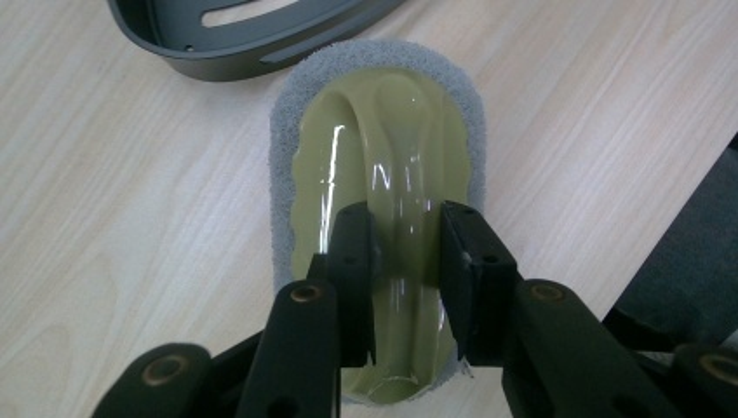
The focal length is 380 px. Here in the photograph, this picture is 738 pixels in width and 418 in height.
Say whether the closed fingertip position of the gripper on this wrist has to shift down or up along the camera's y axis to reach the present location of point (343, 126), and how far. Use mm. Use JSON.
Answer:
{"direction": "up", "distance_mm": 29}

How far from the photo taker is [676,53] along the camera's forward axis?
215 mm

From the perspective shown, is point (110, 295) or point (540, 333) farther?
point (110, 295)

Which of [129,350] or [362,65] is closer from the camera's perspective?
[362,65]

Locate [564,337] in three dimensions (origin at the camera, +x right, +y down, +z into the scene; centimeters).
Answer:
(3.2, 2.1, 6.0)

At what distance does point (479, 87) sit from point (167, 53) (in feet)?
0.49

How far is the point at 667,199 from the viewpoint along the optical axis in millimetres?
224

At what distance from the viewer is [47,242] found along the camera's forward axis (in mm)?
186

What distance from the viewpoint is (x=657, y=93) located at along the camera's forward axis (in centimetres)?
21.6

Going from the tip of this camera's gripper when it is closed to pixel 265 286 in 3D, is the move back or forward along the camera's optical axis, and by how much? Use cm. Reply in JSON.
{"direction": "forward", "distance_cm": 8.9}

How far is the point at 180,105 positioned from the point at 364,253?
155mm

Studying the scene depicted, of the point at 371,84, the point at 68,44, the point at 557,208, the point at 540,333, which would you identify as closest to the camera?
the point at 540,333

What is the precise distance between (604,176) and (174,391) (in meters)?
0.24

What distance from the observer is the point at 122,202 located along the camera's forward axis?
189mm

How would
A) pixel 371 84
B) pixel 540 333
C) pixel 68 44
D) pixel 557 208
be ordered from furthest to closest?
1. pixel 557 208
2. pixel 68 44
3. pixel 371 84
4. pixel 540 333

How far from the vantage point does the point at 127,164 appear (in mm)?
187

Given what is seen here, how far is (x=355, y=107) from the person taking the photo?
99mm

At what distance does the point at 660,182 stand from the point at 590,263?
64 mm

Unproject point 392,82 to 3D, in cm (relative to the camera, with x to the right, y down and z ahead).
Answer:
(0.7, -3.4, 10.2)

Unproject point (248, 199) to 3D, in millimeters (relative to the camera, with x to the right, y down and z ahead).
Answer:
(-62, -5, 196)

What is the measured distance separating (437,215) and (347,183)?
27 mm

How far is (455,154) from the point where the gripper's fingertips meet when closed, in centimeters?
2.8

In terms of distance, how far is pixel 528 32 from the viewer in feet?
0.67

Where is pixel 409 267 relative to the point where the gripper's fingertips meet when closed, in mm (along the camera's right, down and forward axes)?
(1, 9, -13)

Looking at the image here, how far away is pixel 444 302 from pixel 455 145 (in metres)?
0.05

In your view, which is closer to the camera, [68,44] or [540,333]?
[540,333]

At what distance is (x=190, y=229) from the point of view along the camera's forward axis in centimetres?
19.4
